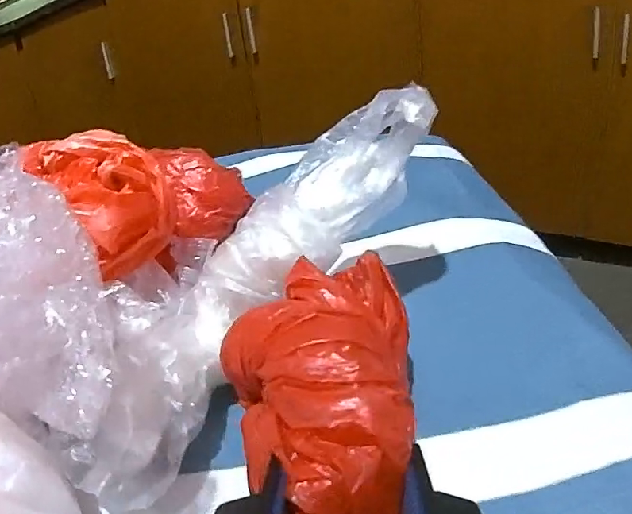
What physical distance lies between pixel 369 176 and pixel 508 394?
9.7 centimetres

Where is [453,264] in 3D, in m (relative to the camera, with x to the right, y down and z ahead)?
(0.067, 0.003, 0.233)

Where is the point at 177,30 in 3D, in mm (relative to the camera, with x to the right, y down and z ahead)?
(-327, -544, 1036)

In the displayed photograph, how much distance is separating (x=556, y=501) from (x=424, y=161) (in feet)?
0.848

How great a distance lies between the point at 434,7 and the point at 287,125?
42.6 centimetres

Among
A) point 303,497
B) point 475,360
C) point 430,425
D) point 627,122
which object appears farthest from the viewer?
point 627,122

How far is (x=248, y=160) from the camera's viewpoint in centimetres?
37.6

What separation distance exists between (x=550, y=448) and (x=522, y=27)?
0.893 meters

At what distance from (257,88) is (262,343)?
102.7cm

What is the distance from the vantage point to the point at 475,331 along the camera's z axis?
0.635 ft

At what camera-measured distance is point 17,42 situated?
3.861 ft

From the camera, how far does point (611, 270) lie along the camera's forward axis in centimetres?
98.0

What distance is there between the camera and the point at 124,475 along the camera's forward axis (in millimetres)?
134

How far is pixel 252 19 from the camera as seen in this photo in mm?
972

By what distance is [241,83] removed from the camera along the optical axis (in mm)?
1069

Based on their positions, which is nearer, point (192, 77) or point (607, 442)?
point (607, 442)

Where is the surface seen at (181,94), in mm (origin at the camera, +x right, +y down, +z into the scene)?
(-331, -407, 1131)

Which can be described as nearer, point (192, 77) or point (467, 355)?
point (467, 355)

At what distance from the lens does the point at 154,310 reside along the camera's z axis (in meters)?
0.184

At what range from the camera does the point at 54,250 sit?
109 millimetres

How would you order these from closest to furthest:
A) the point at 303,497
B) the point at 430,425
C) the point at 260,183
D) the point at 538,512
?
the point at 303,497, the point at 538,512, the point at 430,425, the point at 260,183

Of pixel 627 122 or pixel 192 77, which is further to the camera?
pixel 192 77

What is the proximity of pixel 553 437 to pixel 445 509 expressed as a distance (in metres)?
0.085
